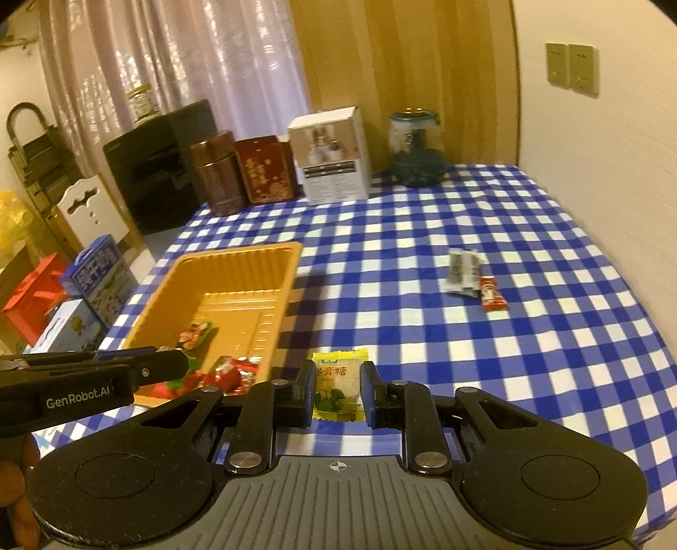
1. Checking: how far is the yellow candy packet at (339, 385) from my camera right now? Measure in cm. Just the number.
13.6
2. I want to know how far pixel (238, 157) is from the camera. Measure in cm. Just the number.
64.4
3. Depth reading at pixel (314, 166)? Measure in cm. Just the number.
61.3
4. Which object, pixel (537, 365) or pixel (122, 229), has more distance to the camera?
pixel (122, 229)
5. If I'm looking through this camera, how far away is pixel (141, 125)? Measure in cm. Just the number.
72.5
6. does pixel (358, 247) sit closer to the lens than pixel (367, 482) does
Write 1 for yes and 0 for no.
0
